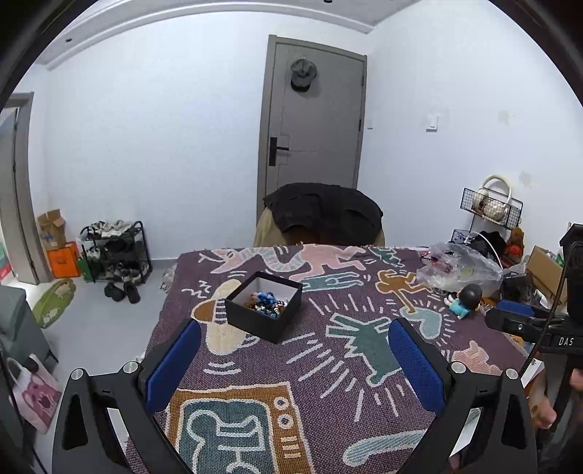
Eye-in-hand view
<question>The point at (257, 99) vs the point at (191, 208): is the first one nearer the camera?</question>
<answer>yes</answer>
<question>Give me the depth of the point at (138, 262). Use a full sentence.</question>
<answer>The range from the camera to the point at (138, 262) is 1.56 metres.</answer>
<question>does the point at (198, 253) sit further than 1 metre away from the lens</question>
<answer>no</answer>
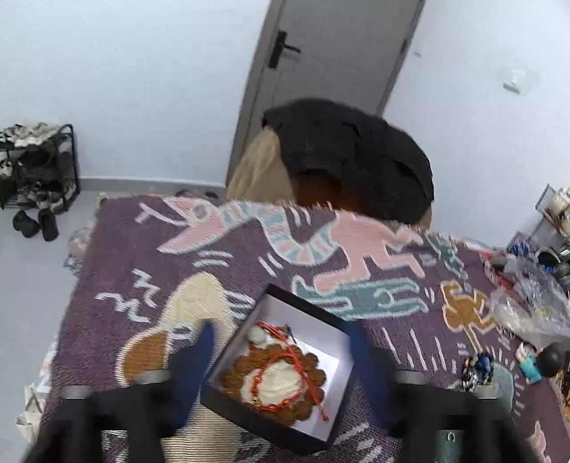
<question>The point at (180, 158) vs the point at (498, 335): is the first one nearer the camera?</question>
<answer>no</answer>
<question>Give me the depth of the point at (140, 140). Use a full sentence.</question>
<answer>The range from the camera to the point at (140, 140) is 1.40 metres.</answer>
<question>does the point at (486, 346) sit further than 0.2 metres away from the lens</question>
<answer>yes</answer>
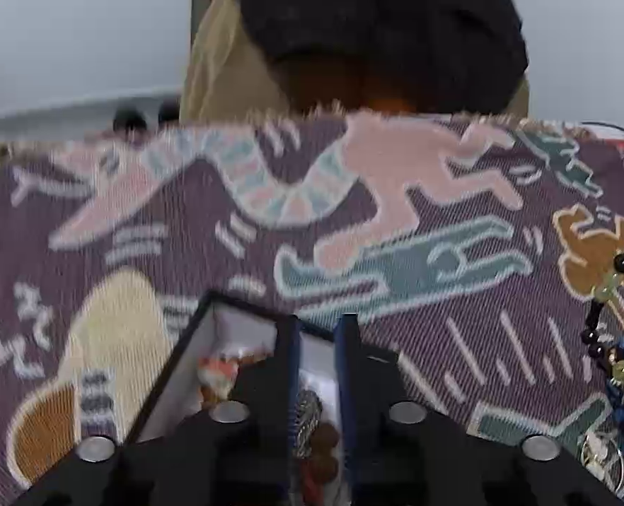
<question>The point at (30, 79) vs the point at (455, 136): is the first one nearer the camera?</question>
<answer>no</answer>
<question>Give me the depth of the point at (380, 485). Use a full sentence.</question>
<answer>The range from the camera to the point at (380, 485) is 0.07 metres.</answer>
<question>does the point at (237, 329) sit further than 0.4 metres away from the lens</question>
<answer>no</answer>
